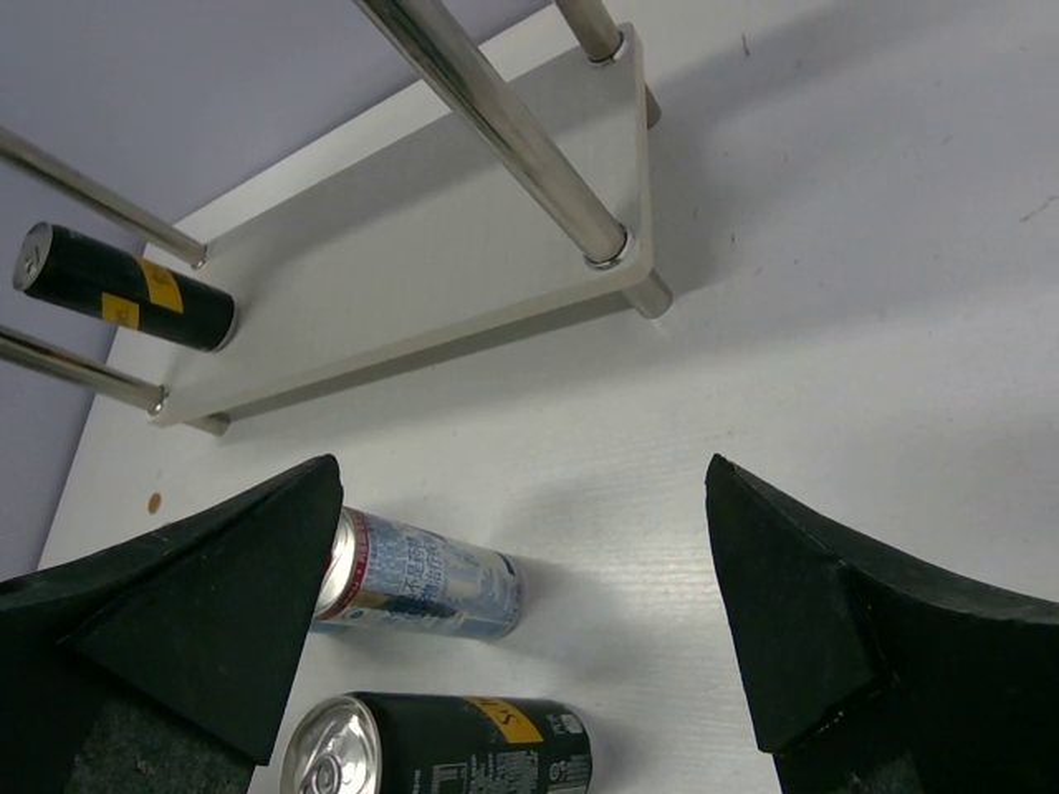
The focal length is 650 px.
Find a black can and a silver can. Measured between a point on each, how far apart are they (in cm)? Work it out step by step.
Black can: pixel (63, 268), depth ≈ 45.0 cm
Silver can: pixel (394, 574), depth ≈ 30.1 cm
Offset across the image ≈ 31.7 cm
Depth offset = 45.0 - 30.1 = 14.9 cm
Straight-line distance = √(offset across the image² + depth offset²) = √(31.7² + 14.9²) = 35.0 cm
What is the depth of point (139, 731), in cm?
8.1
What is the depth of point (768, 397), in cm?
34.4
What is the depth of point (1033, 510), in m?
0.265
